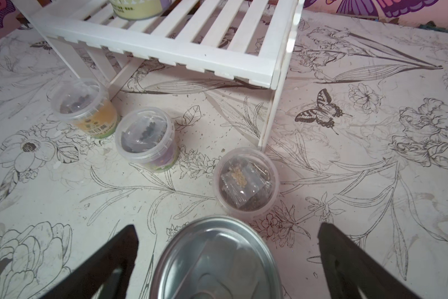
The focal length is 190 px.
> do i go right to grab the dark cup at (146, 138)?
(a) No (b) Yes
(a) No
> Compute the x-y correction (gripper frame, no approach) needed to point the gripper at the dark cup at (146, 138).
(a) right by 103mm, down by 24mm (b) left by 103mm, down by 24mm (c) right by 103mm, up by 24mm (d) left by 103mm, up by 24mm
(b) left by 103mm, down by 24mm
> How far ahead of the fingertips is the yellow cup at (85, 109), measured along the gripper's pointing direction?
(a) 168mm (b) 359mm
(a) 168mm
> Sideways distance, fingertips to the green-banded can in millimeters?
Left by 9mm
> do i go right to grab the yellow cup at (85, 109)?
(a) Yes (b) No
(b) No
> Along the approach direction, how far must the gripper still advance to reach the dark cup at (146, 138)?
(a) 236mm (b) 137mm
(b) 137mm
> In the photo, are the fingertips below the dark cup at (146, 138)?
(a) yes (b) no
(a) yes
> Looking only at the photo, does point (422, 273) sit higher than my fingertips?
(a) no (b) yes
(a) no
